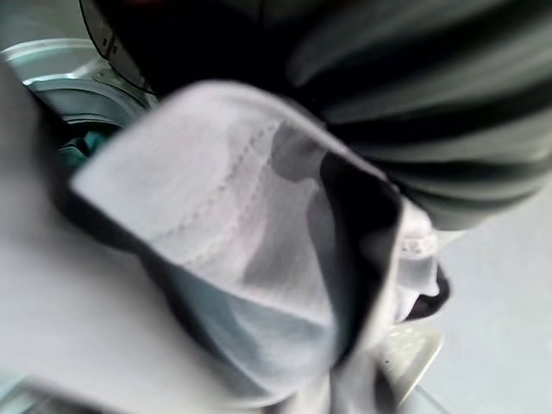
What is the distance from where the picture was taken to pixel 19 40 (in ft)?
1.288

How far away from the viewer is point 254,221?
0.212 feet

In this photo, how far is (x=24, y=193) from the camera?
0.084 metres

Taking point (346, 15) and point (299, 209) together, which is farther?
point (299, 209)

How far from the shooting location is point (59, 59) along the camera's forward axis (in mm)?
404

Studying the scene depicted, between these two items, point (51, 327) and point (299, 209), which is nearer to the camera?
point (51, 327)

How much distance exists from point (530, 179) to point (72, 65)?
0.558m

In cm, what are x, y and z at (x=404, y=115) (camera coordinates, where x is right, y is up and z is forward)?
(2.8, 2.5, 6.3)

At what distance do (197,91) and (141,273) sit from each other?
41 mm

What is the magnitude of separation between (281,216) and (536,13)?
0.083 m

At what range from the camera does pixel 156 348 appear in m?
0.060

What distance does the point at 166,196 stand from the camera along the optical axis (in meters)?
0.055

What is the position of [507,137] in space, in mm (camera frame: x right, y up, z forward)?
(51, 19, 61)

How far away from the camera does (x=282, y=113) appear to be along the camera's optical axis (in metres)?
0.061

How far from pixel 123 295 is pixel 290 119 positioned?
0.053 metres

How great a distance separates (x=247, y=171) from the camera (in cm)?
6.3
